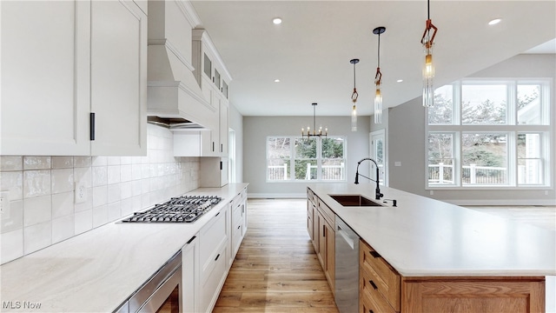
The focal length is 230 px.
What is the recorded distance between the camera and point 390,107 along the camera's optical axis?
6332mm

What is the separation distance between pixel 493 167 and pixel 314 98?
220 inches

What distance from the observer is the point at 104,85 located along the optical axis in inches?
42.9

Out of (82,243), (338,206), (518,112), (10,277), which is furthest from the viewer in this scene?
(518,112)

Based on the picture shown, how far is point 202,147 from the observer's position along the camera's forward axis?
8.85 ft

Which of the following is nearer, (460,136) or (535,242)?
(535,242)

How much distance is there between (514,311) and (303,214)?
15.0 feet

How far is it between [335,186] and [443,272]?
267cm

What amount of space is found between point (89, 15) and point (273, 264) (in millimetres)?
2857

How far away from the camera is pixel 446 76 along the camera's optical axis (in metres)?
4.09

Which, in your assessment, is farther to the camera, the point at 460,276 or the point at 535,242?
the point at 535,242

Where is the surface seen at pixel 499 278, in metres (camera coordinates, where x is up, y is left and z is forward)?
(-0.52, -0.95, 0.99)

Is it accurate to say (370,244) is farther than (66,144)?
Yes

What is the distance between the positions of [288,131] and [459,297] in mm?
6889

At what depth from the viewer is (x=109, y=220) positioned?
164 centimetres

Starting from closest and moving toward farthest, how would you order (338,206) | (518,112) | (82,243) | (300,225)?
(82,243), (338,206), (300,225), (518,112)

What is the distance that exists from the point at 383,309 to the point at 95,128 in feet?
5.23

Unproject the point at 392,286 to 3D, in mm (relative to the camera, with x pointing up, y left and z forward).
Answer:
(-593, -521, 1057)

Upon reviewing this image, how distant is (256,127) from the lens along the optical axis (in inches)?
304

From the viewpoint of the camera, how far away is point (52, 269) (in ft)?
3.17

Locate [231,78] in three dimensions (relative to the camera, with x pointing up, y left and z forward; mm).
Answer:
(1317, 788, 3924)

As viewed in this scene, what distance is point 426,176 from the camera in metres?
6.50

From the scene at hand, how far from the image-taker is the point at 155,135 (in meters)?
2.27
